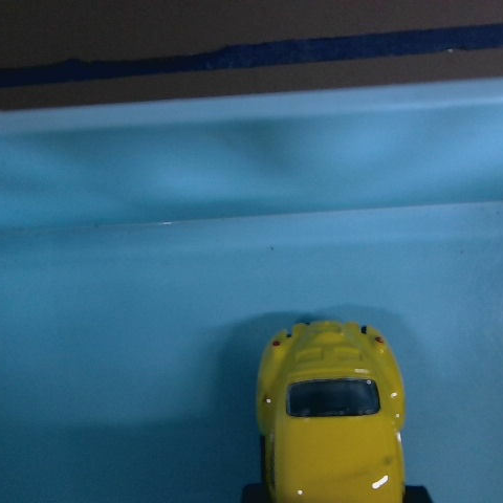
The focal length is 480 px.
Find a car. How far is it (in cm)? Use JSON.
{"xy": [330, 424], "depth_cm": 12.6}
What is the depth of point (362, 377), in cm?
13.3
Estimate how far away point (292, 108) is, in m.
0.088
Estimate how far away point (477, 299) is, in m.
0.182
